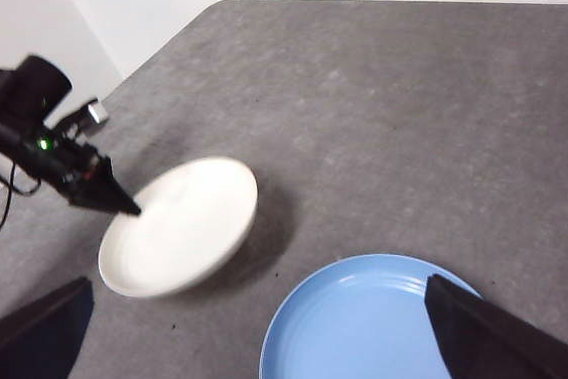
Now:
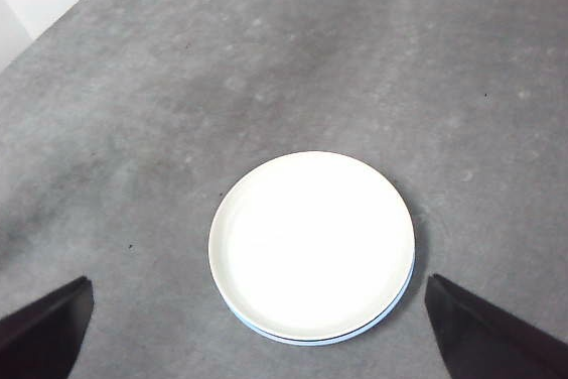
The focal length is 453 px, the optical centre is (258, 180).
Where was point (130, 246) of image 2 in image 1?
[173, 327]
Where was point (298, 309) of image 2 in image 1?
out of view
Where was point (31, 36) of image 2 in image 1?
[122, 79]
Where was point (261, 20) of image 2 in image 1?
[338, 72]
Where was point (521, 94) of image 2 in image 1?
out of view
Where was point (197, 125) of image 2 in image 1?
[259, 189]
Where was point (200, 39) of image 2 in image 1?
[272, 92]
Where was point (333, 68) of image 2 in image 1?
[418, 129]
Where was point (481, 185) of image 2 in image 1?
out of view
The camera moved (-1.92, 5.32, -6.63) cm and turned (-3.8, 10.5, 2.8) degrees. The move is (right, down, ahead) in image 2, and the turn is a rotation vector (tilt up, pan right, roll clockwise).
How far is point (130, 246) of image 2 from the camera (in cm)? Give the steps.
Same point in image 1: (173, 327)
Lens distortion: small
With the camera's turn undone = (173, 327) rotated by (3.8, -10.5, -2.8) degrees = (93, 307)
Disparity in y = 307 − 246 = 61 px
Pixels from centre = 307 − 180 = 127 px
Depth = (focal length × move down − pixels from centre × move ahead) ÷ disparity = (453 × 5.32 − 127 × (-6.63)) ÷ 61 = (2409.96 − (-842.01)) ÷ 61 = 3251.97 ÷ 61 = 53.3 cm
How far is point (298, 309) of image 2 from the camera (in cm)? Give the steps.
Same point in image 1: out of view, so can't triangulate
Depth by eye ≈ 43.7 cm
